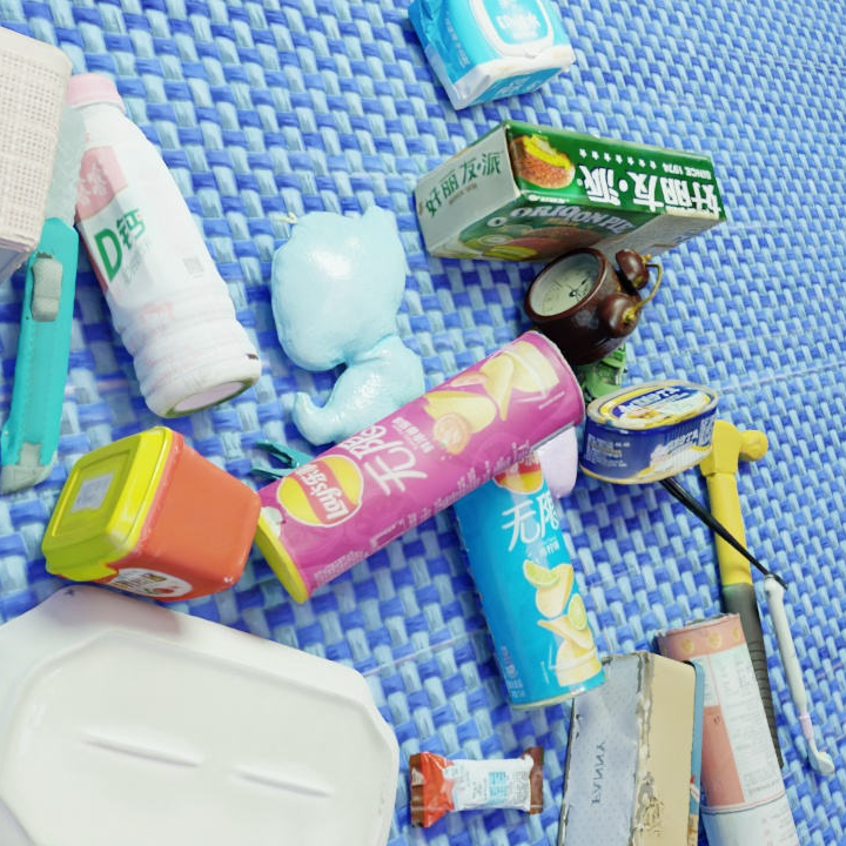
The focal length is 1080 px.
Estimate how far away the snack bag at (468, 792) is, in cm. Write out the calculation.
Opposite edges: (409, 791), (543, 784)
True size across the line of sight ≈ 8.7 cm
Size in the image = √((543 − 409)² + (791 − 784)²) = 134 px
Distance = focal length × true size ÷ size in the image = 1080 × 8.7 ÷ 134 = 70.1 cm
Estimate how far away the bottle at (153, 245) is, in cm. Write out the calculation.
Opposite edges: (71, 76), (222, 401)
True size across the line of sight ≈ 20.6 cm
Size in the image = √((222 − 71)² + (401 − 76)²) = 358 px
Distance = focal length × true size ÷ size in the image = 1080 × 20.6 ÷ 358 = 62.1 cm
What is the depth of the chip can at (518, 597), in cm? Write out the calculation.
Opposite edges: (495, 477), (561, 702)
True size across the line of sight ≈ 16.1 cm
Size in the image = √((561 − 495)² + (702 − 477)²) = 234 px
Distance = focal length × true size ÷ size in the image = 1080 × 16.1 ÷ 234 = 74.3 cm
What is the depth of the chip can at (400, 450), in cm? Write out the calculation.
Opposite edges: (264, 559), (568, 363)
True size across the line of sight ≈ 22.0 cm
Size in the image = √((568 − 264)² + (559 − 363)²) = 362 px
Distance = focal length × true size ÷ size in the image = 1080 × 22.0 ÷ 362 = 65.6 cm
